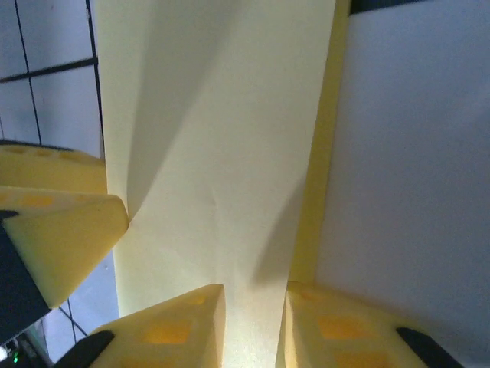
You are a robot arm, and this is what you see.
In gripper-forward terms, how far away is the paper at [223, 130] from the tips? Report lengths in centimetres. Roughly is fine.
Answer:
3 centimetres
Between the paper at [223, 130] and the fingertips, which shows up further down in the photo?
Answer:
the fingertips
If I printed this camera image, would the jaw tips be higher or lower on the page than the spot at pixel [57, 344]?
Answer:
higher
